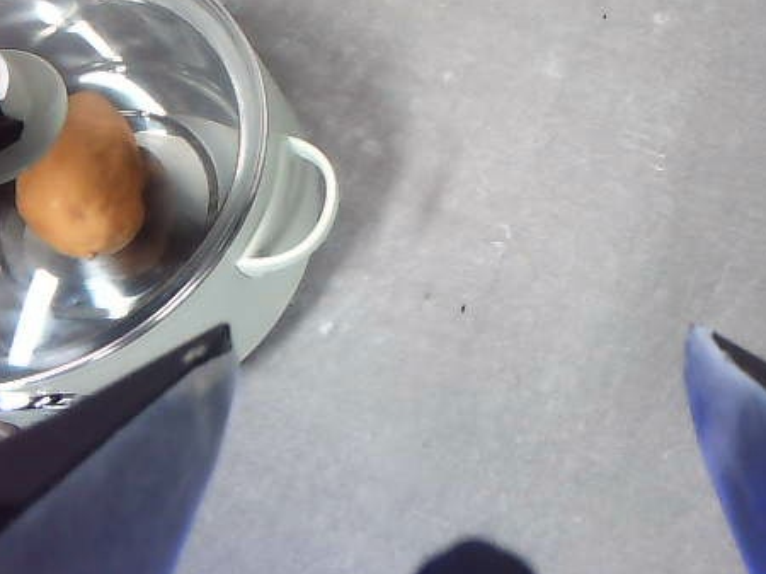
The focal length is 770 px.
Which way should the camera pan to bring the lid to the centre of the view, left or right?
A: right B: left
B: left
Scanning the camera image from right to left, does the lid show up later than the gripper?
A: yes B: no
A: yes
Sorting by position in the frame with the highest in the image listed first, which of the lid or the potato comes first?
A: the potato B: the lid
B: the lid
